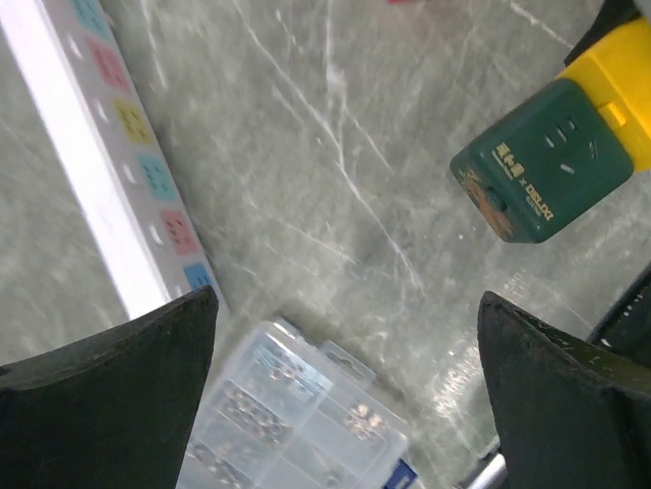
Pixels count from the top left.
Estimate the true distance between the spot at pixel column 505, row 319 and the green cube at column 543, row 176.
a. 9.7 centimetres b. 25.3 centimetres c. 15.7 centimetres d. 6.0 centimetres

a. 9.7 centimetres

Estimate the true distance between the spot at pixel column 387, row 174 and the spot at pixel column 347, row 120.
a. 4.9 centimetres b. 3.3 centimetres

a. 4.9 centimetres

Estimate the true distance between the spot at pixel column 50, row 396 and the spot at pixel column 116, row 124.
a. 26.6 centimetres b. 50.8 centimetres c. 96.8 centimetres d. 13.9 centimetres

a. 26.6 centimetres

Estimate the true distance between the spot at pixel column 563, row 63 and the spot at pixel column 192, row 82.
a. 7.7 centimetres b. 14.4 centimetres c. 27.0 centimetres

c. 27.0 centimetres

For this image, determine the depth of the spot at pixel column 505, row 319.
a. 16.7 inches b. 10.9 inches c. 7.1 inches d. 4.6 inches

d. 4.6 inches

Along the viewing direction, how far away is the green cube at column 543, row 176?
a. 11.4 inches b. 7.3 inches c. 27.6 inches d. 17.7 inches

b. 7.3 inches

